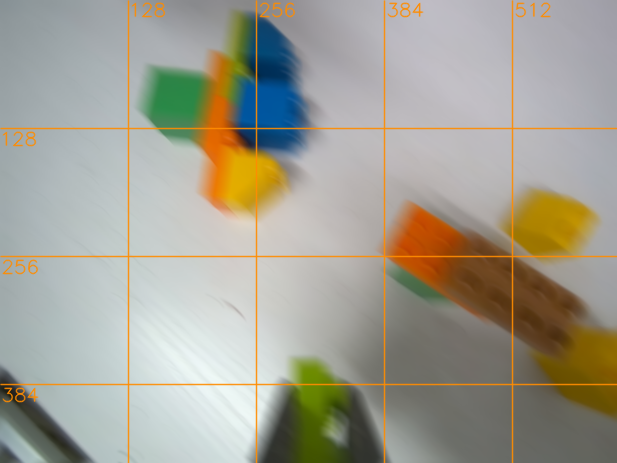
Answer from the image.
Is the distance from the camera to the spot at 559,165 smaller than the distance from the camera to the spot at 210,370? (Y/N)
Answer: N
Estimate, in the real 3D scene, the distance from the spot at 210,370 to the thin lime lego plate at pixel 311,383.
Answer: 0.124 metres
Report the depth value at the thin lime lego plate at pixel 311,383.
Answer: 0.087 metres
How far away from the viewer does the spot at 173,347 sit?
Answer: 0.188 metres
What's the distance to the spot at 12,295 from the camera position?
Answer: 0.195 metres
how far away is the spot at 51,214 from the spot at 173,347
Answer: 0.124 metres
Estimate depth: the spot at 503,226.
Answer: 0.207 metres
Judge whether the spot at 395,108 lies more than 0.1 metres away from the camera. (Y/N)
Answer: Y
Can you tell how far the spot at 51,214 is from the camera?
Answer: 0.206 metres
